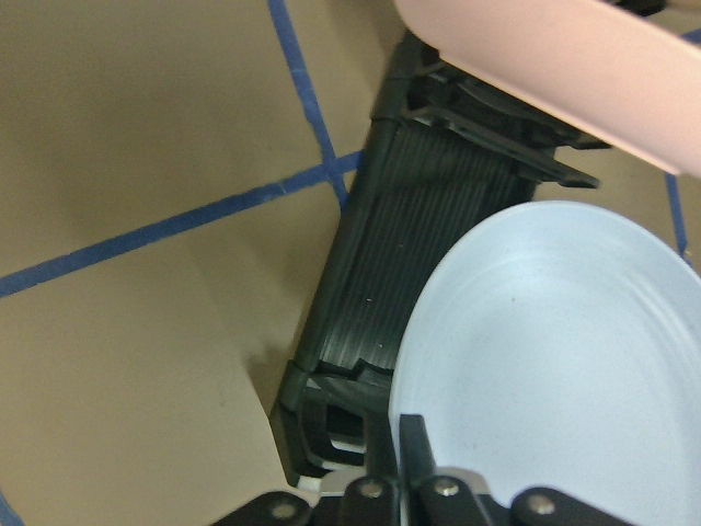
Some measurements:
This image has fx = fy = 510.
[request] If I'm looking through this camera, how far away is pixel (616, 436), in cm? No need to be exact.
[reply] Estimated at 20 centimeters.
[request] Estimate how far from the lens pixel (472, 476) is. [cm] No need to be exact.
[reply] The camera is 13 centimeters from pixel (472, 476).
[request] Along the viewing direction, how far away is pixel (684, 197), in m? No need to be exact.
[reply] Around 0.38 meters.
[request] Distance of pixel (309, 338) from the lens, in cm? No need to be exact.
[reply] That's 29 centimeters.
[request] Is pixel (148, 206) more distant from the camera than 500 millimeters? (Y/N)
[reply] N
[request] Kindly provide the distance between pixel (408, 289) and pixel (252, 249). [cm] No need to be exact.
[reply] About 9 centimeters, straight-line.
